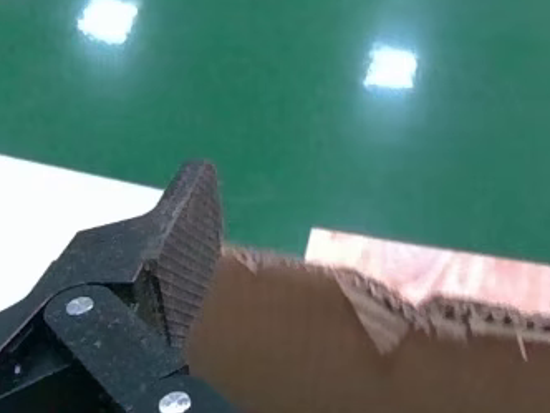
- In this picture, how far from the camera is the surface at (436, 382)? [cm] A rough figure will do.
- 32 cm
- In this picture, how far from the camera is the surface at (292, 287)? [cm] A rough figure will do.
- 31 cm
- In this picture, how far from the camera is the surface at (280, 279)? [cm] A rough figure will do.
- 31 cm
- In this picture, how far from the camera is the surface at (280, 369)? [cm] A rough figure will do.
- 35 cm
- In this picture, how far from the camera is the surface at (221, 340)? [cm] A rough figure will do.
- 35 cm
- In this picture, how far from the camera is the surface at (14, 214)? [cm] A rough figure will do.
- 51 cm
